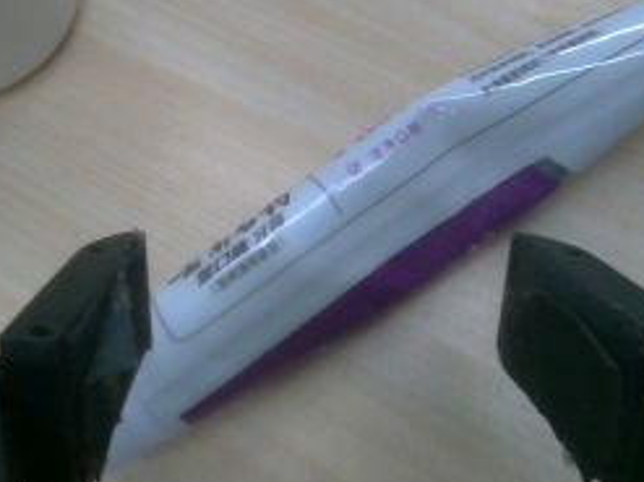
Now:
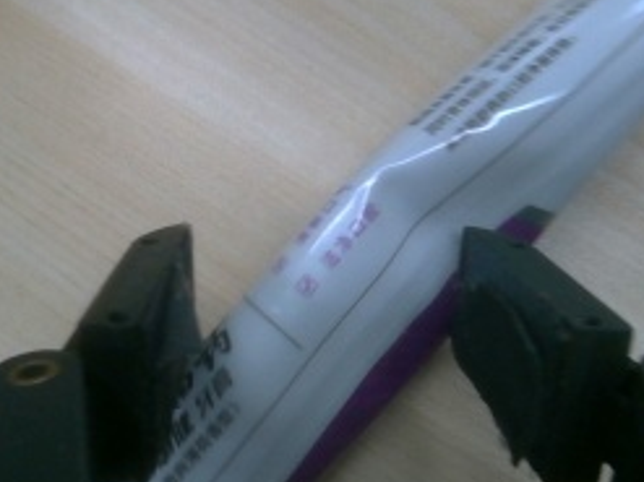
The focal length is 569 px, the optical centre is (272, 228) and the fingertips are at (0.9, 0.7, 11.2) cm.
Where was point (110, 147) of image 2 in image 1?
[193, 143]
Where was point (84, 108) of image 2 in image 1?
[171, 116]
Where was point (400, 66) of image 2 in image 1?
[420, 63]
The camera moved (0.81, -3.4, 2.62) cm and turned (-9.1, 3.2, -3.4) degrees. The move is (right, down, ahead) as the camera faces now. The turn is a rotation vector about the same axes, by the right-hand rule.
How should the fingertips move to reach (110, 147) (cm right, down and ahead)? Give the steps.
Same point in image 1: (193, 143)
Lens distortion: small
Corrected for the turn = (193, 143) rotated by (9.1, -3.2, 3.4) degrees = (165, 40)
Disparity in y = 40 - 147 = -107 px
Pixels from centre = 40 - 228 = -188 px
Depth = (focal length * move down - pixels from centre * move ahead) / disparity = (569 * (-3.4) - (-188) * 2.62) / (-107) = (-1934.6 - (-492.56)) / (-107) = -1442.04 / (-107) = 13.5 cm
Right of the camera = (x - centre x) * depth / focal length = (110 - 272) * 13.5 / 569 = -3.8 cm
Down from the camera = (y - centre y) * depth / focal length = (147 - 228) * 13.5 / 569 = -1.9 cm
Offset = (right, down, depth) - fingertips = (-3.8, -1.9, 13.5) - (0.9, 0.7, 11.2) = (-4.7, -2.6, 2.3) cm
Between the fingers? no
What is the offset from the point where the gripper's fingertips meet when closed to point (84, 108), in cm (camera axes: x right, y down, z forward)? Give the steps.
Same point in image 1: (171, 116)
Lens distortion: small
Corrected for the turn = (171, 116) rotated by (9.1, -3.2, 3.4) degrees = (142, 9)
Disparity in y = 9 - 108 = -99 px
Pixels from centre = 9 - 228 = -219 px
Depth = (focal length * move down - pixels from centre * move ahead) / disparity = (569 * (-3.4) - (-219) * 2.62) / (-99) = (-1934.6 - (-573.78)) / (-99) = -1360.82 / (-99) = 13.7 cm
Right of the camera = (x - centre x) * depth / focal length = (84 - 272) * 13.7 / 569 = -4.5 cm
Down from the camera = (y - centre y) * depth / focal length = (108 - 228) * 13.7 / 569 = -2.9 cm
Offset = (right, down, depth) - fingertips = (-4.5, -2.9, 13.7) - (0.9, 0.7, 11.2) = (-5.4, -3.6, 2.5) cm
Between the fingers? no
